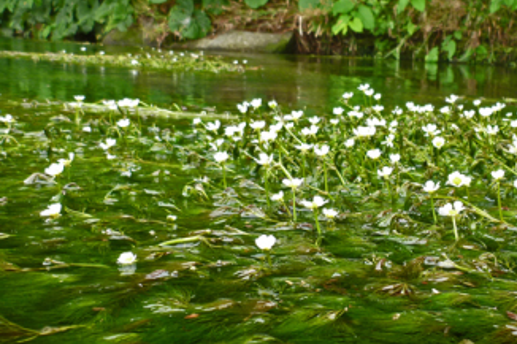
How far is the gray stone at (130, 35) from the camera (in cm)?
587.3
